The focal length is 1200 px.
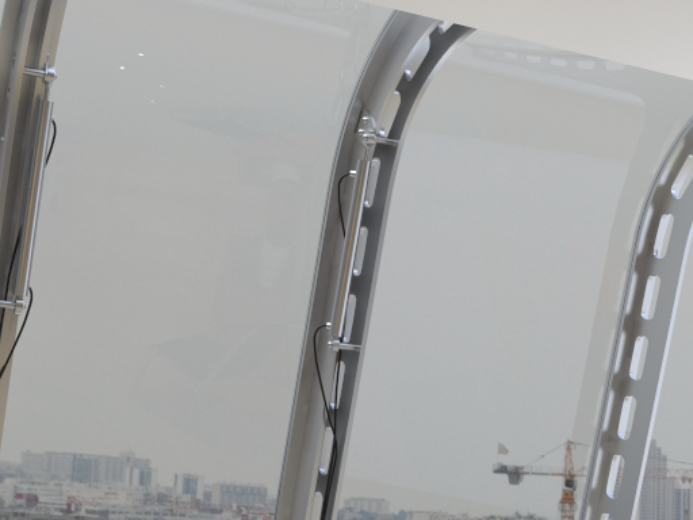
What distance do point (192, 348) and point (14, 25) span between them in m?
1.49

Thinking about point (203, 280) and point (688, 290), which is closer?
point (203, 280)

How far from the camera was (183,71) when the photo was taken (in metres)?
4.92

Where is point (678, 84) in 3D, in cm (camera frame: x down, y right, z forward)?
(-77, 147, 542)

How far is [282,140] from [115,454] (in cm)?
151

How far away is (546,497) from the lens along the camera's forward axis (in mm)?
5840

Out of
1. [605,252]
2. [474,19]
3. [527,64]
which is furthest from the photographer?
[605,252]

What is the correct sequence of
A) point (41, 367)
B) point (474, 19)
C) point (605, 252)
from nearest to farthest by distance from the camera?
point (474, 19), point (41, 367), point (605, 252)

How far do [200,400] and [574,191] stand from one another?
2.01 m

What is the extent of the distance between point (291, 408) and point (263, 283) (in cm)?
58

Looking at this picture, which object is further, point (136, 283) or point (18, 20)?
point (136, 283)

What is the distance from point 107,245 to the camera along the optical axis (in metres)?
4.95

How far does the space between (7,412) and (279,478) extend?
124cm

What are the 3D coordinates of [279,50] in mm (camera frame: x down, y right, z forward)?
(-844, -273, 4960)

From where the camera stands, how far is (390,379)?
5477 mm

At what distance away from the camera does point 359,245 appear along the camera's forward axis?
17.3 ft

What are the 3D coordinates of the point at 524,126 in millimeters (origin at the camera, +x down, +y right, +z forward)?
(-592, 796, 5470)

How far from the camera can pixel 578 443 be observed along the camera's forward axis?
588 cm

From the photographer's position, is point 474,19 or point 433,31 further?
point 433,31

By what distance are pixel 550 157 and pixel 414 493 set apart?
1.68 metres

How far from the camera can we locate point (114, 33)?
4.76 m

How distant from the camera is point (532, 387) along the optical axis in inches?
227

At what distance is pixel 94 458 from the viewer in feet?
16.4
